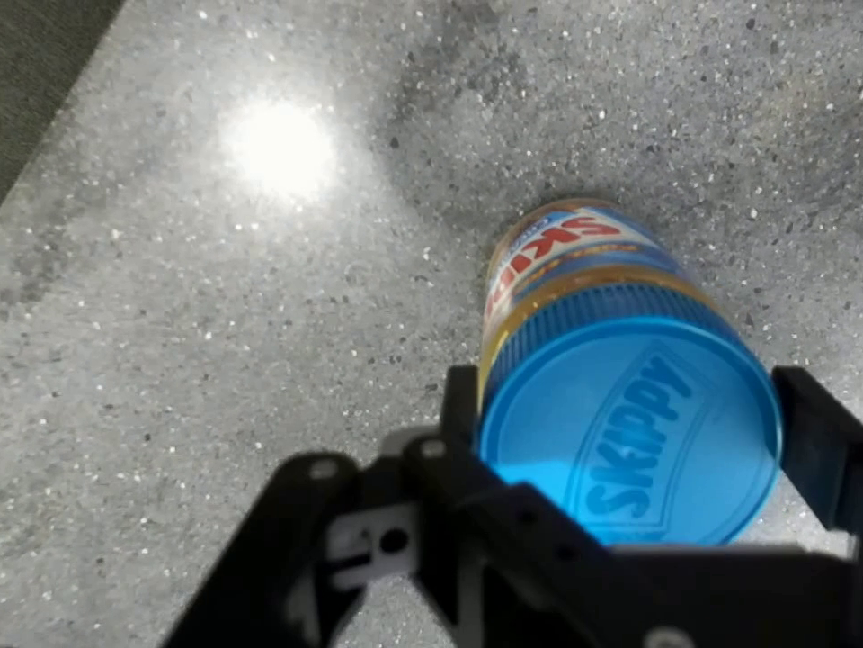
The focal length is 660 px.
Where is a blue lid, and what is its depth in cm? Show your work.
Location: (632, 417)
Endpoints: (513, 334), (766, 495)
Size in the image = sqrt((766 - 513)^2 + (495 - 334)^2) = 300 px
Actual size: about 7.1 cm
Distance from the camera = focal length * actual size / size in the image = 660 * 7.1 / 300 = 15.6 cm
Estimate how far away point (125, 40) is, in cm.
23.9
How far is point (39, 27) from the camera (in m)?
1.035
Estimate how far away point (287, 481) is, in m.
0.108
